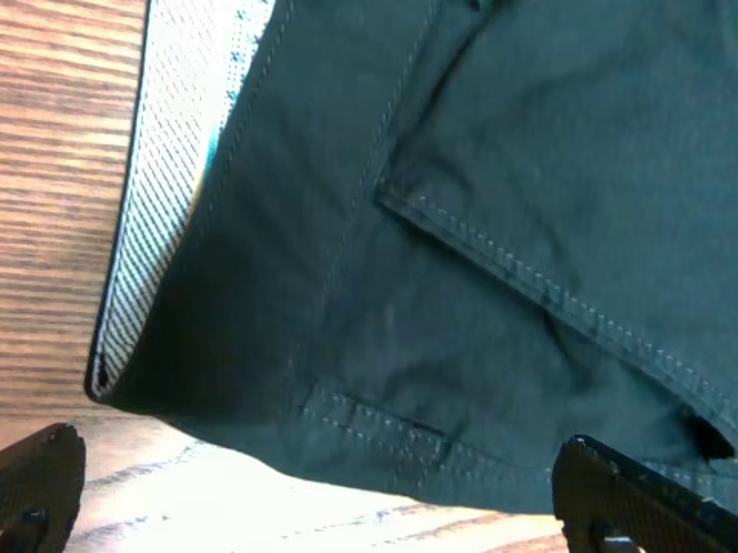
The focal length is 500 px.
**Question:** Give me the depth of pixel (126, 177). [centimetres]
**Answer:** 12.9 centimetres

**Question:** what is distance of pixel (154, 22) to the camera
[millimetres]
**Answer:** 128 millimetres

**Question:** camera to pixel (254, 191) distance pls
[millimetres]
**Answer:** 133 millimetres

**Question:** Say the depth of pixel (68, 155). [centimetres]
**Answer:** 12.5 centimetres

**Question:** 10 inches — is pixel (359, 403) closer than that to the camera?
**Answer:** yes

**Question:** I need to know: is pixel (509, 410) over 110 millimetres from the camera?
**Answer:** yes

